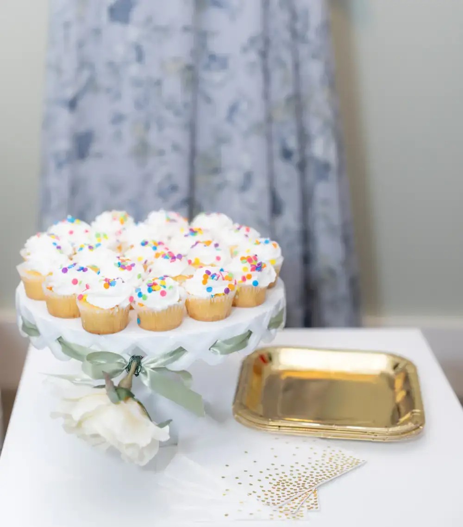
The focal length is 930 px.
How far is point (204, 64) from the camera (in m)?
1.280
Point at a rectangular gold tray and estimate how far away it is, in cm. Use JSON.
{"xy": [329, 394], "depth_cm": 98.8}
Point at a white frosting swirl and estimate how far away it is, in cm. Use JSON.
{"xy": [108, 293], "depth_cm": 79.6}
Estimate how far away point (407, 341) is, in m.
1.109
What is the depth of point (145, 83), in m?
1.272
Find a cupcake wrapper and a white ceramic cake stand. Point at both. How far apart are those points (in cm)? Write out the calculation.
Cupcake wrapper: pixel (103, 318), depth ≈ 79.2 cm
White ceramic cake stand: pixel (159, 344), depth ≈ 79.9 cm
Difference in the image plane ≈ 5.3 cm
Depth difference = 79.9 − 79.2 = 0.7 cm
Straight-line distance = √(difference in the image plane² + depth difference²) = √(5.3² + 0.7²) = 5.3 cm
